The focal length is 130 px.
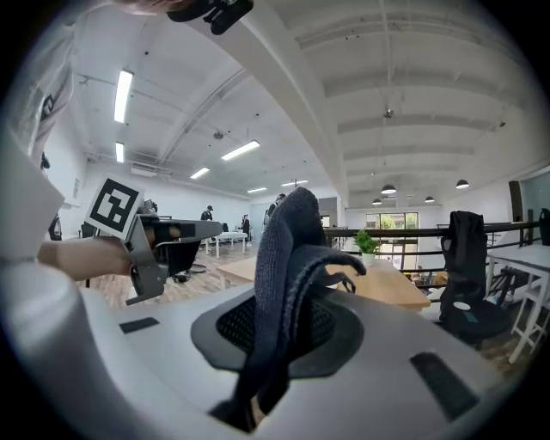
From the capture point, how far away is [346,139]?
11.073 feet

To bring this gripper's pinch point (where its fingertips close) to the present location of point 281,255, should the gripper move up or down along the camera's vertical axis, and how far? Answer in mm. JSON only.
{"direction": "up", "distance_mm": 30}

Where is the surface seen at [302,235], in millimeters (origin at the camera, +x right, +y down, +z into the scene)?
(19, 13, 98)

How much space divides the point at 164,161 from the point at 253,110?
3.89 metres

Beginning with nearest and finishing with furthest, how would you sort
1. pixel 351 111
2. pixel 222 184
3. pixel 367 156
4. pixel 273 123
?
1. pixel 351 111
2. pixel 273 123
3. pixel 367 156
4. pixel 222 184

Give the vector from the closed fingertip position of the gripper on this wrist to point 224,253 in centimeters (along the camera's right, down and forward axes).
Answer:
(-186.3, 118.4, 422.8)

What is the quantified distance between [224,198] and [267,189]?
230.6 centimetres

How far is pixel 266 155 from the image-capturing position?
454.5 cm

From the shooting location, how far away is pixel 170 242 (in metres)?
0.15

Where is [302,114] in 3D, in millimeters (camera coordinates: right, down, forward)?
(260, -1075, 1118)

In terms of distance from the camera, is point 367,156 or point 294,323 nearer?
point 294,323

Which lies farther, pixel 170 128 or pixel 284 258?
pixel 170 128

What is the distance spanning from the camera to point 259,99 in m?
2.21

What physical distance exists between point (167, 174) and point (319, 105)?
18.220 feet

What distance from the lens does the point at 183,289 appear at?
172.1 cm

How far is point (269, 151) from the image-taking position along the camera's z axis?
14.165 feet

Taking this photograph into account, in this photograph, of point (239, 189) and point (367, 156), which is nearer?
point (367, 156)

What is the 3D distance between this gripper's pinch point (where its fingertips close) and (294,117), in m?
1.54

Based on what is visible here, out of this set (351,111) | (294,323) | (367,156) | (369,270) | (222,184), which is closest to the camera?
(294,323)

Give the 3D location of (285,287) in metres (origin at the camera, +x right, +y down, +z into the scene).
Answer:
(0.005, 0.044, 0.078)

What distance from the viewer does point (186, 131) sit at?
2.61 meters

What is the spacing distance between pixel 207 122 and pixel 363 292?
165.64 inches

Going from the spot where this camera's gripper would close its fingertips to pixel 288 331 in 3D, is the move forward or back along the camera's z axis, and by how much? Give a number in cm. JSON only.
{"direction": "back", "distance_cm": 3.8}

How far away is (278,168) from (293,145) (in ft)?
5.56

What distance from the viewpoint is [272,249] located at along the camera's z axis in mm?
80

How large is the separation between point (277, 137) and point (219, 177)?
3776mm

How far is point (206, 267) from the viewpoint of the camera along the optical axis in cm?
286.8
